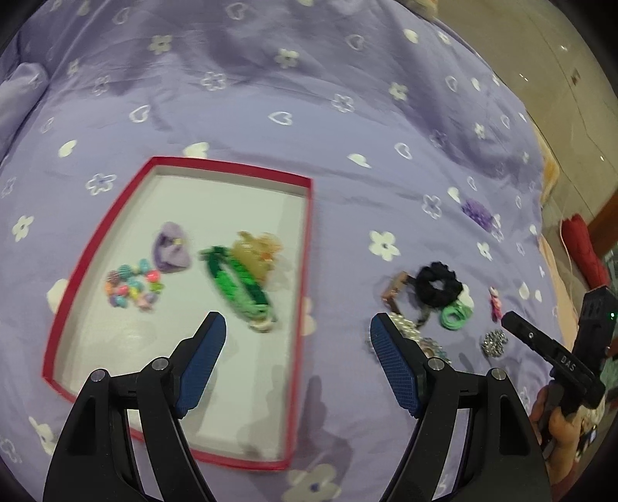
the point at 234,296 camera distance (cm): 19
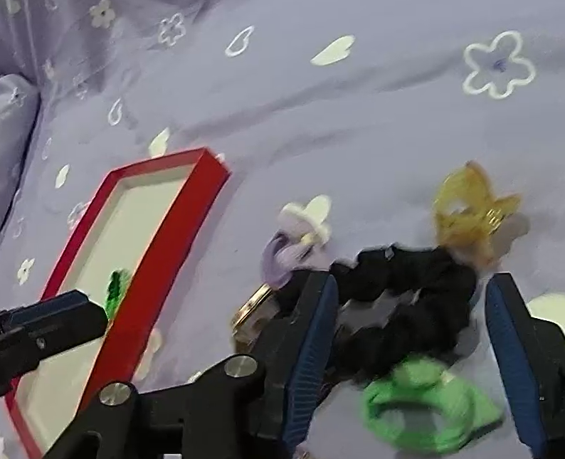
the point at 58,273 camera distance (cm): 44
